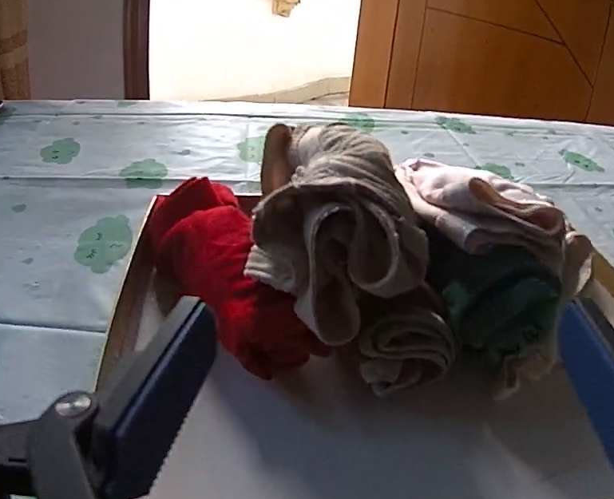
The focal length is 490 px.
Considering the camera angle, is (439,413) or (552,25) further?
(552,25)

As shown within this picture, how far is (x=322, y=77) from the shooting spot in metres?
3.084

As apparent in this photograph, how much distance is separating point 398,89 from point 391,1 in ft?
0.903

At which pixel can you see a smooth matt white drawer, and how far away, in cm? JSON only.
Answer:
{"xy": [400, 474], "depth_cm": 19.9}

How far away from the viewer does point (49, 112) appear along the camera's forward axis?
535 millimetres

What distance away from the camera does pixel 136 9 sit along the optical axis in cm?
98.3

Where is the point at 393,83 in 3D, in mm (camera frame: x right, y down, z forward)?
(258, -505, 1414)

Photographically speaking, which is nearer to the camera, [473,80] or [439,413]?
[439,413]

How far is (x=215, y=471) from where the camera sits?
7.76 inches

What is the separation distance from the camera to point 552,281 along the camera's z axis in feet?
0.704

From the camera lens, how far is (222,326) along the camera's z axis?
234mm

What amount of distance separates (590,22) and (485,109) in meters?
0.372

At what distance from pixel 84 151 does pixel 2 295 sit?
0.219 meters

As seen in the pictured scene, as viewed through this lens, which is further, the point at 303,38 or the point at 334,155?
the point at 303,38

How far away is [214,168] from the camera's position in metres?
0.439

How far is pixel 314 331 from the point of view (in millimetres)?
209

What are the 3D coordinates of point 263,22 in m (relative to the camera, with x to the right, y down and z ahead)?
(-0.293, -1.316, 2.660)

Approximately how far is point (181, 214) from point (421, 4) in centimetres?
119.5
